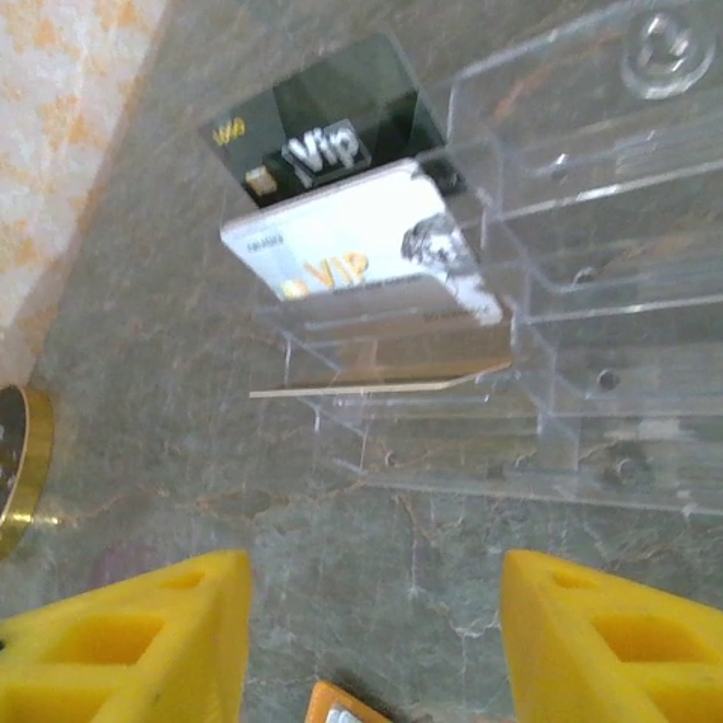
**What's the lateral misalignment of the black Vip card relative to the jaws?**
0.8 centimeters to the left.

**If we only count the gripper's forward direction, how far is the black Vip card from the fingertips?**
Approx. 12.2 centimeters.

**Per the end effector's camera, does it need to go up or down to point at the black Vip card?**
Up.

